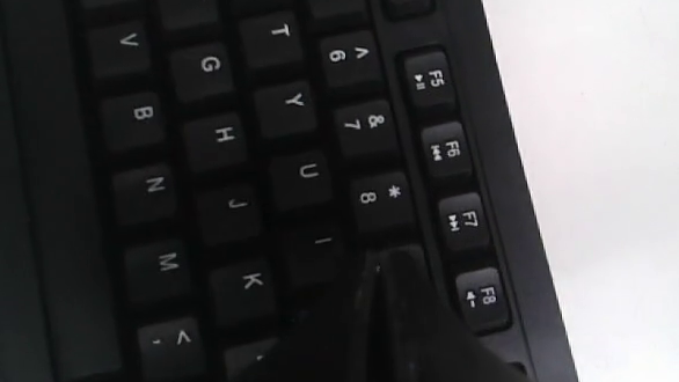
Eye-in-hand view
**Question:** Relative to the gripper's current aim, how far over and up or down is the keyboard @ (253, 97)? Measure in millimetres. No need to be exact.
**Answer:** 31 millimetres left; 38 millimetres up

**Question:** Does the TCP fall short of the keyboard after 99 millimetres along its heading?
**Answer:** Nope

